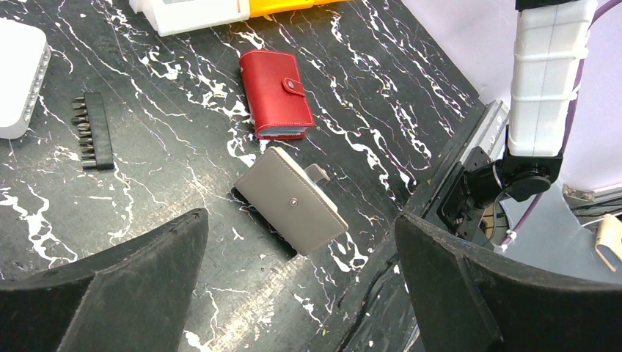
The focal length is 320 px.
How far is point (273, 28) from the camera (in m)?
0.454
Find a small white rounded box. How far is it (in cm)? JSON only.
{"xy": [18, 77], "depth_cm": 26.2}
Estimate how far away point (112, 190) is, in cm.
28.6
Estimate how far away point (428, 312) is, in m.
0.111
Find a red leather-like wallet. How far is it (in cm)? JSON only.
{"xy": [275, 95], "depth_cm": 36.8}
